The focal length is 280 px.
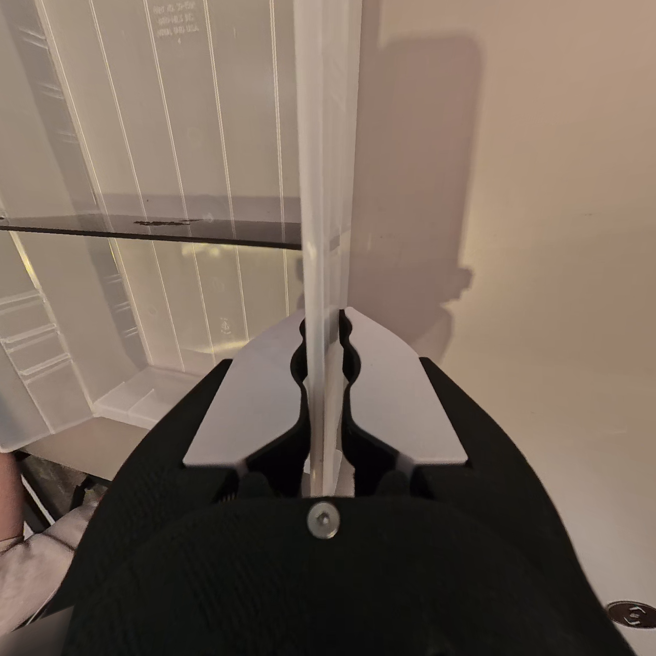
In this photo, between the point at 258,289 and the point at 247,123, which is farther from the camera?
the point at 258,289

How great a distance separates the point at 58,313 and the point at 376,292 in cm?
21.2

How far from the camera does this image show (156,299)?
21.3cm

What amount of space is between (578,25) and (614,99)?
0.031 meters

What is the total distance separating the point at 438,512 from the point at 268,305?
0.159 m

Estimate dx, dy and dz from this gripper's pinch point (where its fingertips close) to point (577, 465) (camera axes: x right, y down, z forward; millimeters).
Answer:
(163, 96, 33)

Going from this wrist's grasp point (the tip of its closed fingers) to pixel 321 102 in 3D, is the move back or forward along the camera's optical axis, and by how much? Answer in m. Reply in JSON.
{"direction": "back", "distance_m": 0.074}

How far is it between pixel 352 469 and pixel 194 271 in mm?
204

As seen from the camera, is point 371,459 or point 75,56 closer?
point 371,459

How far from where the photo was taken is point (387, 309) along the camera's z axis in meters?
0.172

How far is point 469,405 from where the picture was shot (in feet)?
0.257

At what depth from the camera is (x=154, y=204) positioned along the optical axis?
0.185 metres

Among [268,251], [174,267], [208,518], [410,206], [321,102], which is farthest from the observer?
[174,267]

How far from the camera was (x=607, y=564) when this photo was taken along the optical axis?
0.204 meters

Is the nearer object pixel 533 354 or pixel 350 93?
pixel 350 93

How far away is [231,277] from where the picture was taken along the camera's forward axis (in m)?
0.188

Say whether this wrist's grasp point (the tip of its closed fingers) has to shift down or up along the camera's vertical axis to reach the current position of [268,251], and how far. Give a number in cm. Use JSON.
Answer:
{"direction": "up", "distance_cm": 4.1}

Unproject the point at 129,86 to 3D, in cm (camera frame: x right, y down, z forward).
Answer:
(-11.4, -13.9, 15.9)

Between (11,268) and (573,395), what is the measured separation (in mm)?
336

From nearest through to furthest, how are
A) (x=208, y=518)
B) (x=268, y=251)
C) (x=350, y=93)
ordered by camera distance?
1. (x=208, y=518)
2. (x=350, y=93)
3. (x=268, y=251)

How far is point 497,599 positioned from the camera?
0.041 meters

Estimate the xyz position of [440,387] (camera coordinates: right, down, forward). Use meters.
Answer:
(0.034, 0.018, 0.084)

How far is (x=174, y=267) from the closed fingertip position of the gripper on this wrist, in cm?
12.5

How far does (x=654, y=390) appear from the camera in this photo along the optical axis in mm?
148

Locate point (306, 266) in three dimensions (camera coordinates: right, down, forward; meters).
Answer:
(-0.007, -0.019, 0.087)

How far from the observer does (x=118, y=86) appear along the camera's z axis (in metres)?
0.160

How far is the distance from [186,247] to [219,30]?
114 mm
